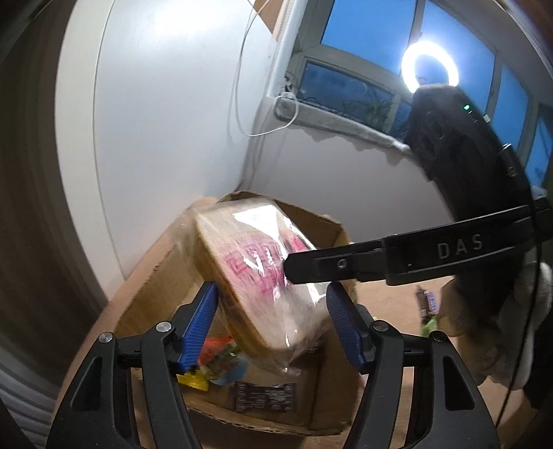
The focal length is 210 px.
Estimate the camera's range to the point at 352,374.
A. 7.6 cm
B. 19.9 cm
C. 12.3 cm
C
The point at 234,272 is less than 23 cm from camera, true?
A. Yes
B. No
A
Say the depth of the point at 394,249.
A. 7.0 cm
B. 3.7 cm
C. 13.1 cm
A
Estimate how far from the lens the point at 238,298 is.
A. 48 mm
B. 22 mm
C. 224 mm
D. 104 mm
D
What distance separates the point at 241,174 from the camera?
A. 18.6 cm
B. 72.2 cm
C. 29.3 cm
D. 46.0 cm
B
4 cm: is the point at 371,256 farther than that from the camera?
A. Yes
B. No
A
